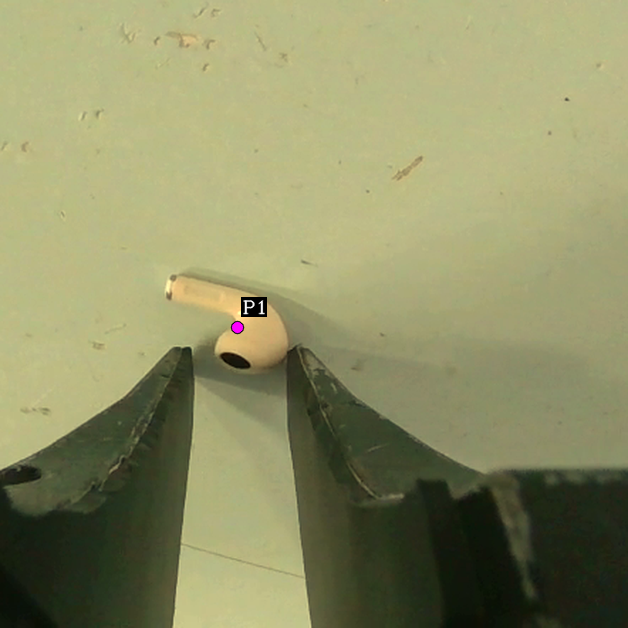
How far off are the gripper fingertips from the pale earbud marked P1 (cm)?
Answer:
0.9 cm.
